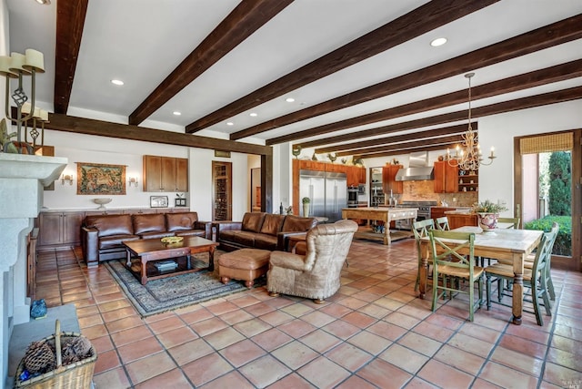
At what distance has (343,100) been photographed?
4.49 metres

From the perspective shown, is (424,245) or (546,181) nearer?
(424,245)

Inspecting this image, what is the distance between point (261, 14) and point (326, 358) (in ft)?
8.80

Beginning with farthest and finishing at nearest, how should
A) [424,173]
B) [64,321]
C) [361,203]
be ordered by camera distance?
[361,203], [424,173], [64,321]

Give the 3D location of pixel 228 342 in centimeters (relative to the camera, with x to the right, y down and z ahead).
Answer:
(-51, 121, 227)

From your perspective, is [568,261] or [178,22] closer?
[178,22]

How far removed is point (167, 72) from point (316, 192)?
6.10m

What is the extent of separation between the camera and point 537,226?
475cm

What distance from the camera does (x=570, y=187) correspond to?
174 inches

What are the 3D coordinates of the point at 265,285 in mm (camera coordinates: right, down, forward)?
(-330, 1200, 3650)

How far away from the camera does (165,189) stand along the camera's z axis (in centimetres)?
743

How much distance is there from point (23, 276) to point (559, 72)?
601 centimetres

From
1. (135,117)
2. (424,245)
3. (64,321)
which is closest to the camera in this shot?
(64,321)

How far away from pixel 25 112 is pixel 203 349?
105 inches

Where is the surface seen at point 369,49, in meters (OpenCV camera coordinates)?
(0.78, -1.44, 2.75)

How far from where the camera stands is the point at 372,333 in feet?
7.87

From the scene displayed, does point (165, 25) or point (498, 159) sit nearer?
point (165, 25)

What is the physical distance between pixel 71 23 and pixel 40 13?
0.41 meters

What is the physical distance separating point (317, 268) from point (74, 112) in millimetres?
5334

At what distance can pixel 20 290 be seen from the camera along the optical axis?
2.35 m

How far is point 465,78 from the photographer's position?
3.77m

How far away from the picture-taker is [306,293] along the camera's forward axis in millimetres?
3109

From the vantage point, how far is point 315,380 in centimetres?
180
